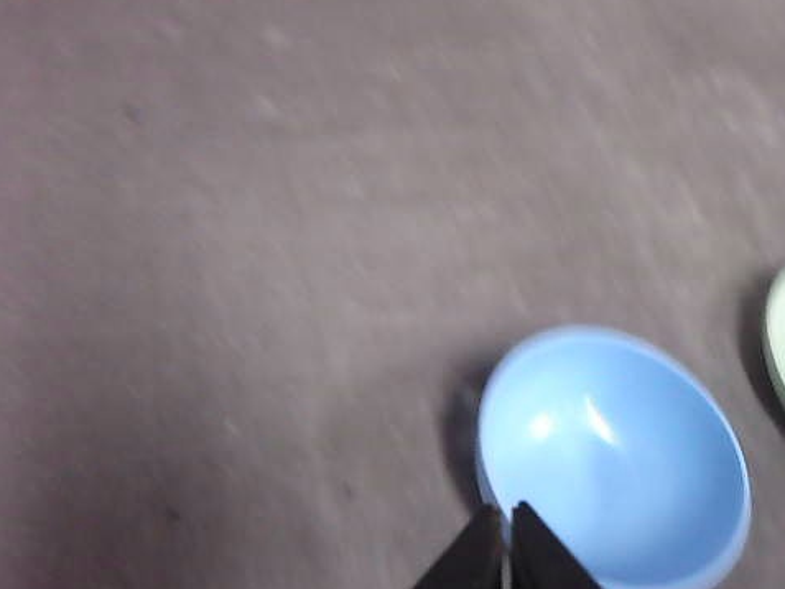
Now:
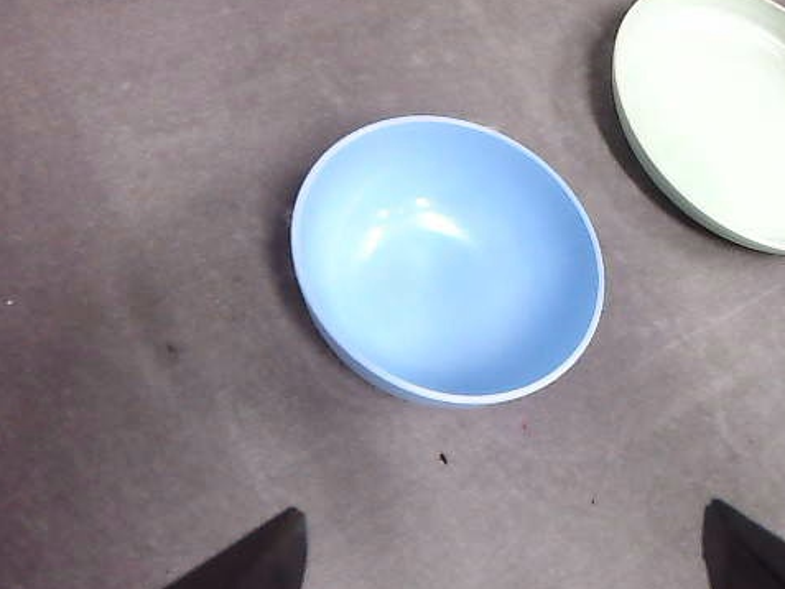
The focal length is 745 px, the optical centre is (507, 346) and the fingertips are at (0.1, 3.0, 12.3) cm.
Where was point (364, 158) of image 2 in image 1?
[548, 361]
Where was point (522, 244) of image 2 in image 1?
[674, 461]
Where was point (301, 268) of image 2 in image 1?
[485, 443]
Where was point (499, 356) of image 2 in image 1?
[646, 558]
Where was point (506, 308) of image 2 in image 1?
[650, 516]
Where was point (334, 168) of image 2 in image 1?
[523, 365]
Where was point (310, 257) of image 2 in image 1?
[489, 435]
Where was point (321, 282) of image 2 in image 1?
[496, 460]
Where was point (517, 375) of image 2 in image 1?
[660, 580]
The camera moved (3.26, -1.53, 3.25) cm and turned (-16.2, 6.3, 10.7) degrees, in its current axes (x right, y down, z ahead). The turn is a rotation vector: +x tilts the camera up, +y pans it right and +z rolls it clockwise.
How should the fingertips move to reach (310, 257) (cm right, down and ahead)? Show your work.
Match in image 1: (489, 435)
Lens distortion: small
Without the rotation = (489, 435) rotated by (16.2, -6.3, -10.7) degrees = (403, 233)
Parallax in x = 403 - 310 = 93 px
Pixels from centre = 403 - 507 = -104 px
Depth = (focal length * move right - pixels from centre * move ahead) / parallax = (745 * 3.26 - (-104) * 3.25) / 93 = (2428.7 - (-338)) / 93 = 2766.7 / 93 = 29.7 cm
Right of the camera = (x - centre x) * depth / focal length = (310 - 507) * 29.7 / 745 = -7.9 cm
Down from the camera = (y - centre y) * depth / focal length = (257 - 346) * 29.7 / 745 = -3.5 cm
Offset = (right, down, depth) - fingertips = (-7.9, -3.5, 29.7) - (0.1, 3.0, 12.3) = (-8.0, -6.5, 17.4) cm
Between the fingers? no
